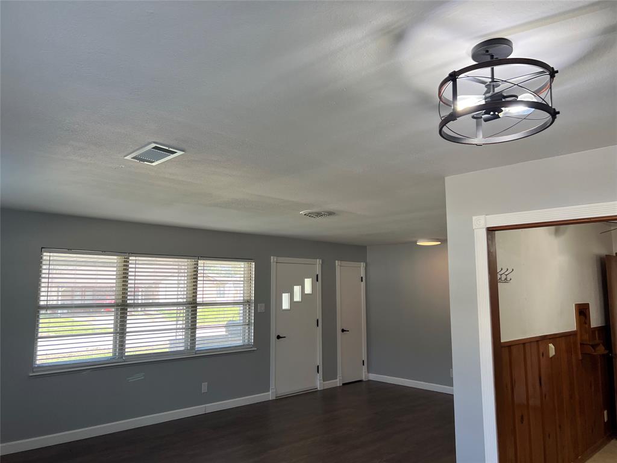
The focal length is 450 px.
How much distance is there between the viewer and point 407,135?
2.46m

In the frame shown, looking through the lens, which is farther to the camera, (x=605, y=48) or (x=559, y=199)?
(x=559, y=199)

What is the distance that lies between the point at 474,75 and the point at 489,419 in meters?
2.26

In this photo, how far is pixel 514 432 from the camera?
11.1 ft

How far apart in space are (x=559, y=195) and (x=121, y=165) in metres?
2.82

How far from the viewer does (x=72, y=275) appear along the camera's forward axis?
482cm

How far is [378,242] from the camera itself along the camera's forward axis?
7496mm

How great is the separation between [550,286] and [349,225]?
2321 millimetres

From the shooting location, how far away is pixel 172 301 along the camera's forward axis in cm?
561

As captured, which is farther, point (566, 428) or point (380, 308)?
point (380, 308)

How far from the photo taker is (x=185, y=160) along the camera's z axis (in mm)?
2871

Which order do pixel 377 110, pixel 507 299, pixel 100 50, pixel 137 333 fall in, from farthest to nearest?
pixel 137 333 → pixel 507 299 → pixel 377 110 → pixel 100 50

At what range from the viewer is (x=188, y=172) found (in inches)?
123

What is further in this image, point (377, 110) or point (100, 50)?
point (377, 110)

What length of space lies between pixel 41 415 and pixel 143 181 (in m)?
2.87

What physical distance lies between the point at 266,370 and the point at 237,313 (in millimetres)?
972

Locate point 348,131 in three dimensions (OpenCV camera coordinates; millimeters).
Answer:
(215, -534, 2393)

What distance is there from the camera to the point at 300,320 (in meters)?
7.02

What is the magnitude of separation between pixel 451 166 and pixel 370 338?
548 centimetres

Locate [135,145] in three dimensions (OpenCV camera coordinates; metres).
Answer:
(-1.00, -0.50, 2.59)

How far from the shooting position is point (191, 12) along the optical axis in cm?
137

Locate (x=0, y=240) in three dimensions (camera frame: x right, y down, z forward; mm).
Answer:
(-3050, 87, 4426)

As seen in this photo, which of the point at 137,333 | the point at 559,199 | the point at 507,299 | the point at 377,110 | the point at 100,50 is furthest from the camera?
the point at 137,333
